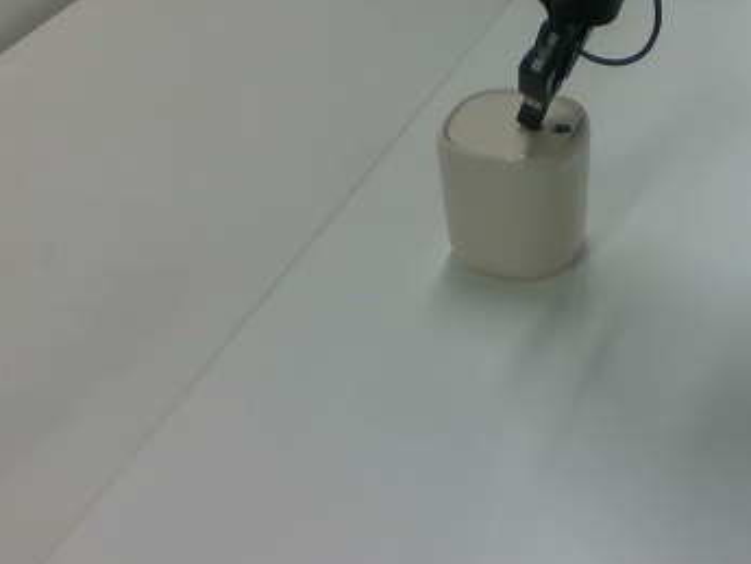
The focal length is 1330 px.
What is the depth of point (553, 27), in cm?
109.0
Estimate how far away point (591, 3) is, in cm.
107.0
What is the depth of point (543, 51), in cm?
109.6
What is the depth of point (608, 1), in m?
1.074
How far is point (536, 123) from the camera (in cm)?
118.5
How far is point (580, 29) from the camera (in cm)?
112.9
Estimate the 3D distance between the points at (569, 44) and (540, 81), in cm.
4.4
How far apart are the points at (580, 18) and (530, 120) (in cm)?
12.6
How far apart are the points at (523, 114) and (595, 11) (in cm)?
13.3
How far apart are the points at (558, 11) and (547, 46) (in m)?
0.031
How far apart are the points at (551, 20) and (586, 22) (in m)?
0.029
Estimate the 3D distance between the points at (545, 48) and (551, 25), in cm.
2.0
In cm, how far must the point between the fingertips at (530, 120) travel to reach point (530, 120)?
1.8
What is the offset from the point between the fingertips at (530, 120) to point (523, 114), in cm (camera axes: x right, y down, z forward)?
-0.6, -0.3, -1.9
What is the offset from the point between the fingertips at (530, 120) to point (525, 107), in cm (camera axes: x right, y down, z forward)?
-0.5, -0.8, -2.3
